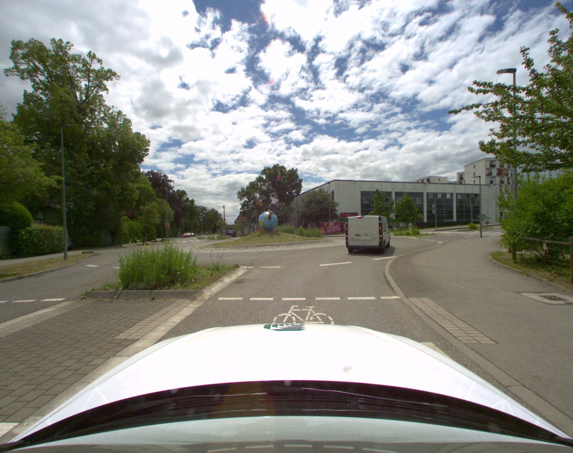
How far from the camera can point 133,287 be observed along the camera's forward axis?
20.1ft

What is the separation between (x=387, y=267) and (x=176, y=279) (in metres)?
6.34

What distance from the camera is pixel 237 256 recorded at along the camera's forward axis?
13.3 meters

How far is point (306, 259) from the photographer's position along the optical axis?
37.6ft

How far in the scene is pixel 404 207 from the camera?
150 ft

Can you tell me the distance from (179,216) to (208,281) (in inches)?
3101

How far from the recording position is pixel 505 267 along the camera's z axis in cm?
727

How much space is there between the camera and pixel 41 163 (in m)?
11.2

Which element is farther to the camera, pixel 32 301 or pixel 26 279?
pixel 26 279

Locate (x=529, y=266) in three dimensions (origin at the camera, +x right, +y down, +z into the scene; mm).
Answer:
(6743, 1096, 7114)

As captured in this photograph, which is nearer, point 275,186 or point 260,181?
point 275,186

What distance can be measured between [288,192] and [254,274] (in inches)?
2083

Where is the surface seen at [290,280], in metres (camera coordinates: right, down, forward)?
(0.10, 1.51, 7.07)

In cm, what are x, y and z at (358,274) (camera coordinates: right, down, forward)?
(220, 145, 775)

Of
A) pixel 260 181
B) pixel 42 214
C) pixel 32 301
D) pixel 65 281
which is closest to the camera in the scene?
pixel 32 301

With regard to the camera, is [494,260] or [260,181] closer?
[494,260]

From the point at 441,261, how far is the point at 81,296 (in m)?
10.6

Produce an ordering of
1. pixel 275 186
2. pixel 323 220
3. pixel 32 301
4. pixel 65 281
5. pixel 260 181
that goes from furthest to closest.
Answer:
pixel 260 181 > pixel 275 186 > pixel 323 220 > pixel 65 281 > pixel 32 301

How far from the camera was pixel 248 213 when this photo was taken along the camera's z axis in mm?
59044

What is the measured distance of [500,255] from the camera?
9.24 metres

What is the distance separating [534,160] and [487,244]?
9.61 m

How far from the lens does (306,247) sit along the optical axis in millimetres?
16688

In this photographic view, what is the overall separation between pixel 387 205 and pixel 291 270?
129ft
